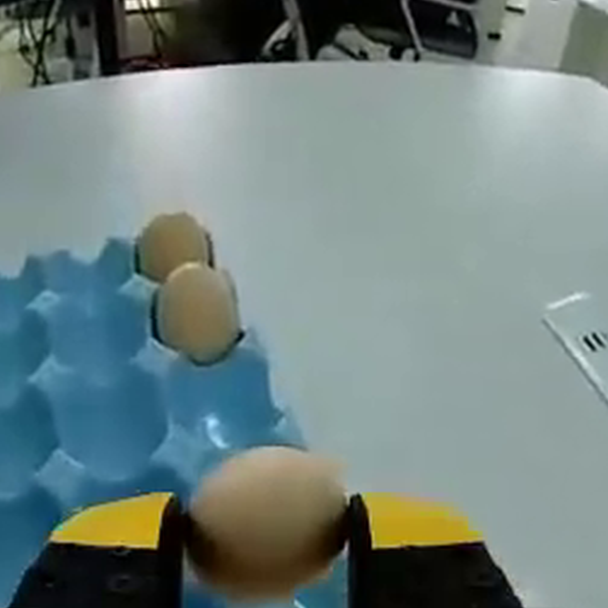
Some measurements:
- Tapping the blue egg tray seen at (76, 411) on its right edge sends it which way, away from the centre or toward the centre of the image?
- away from the centre
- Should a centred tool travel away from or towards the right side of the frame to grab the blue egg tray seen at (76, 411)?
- away from
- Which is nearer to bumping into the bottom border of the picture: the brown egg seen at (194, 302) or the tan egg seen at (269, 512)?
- the tan egg
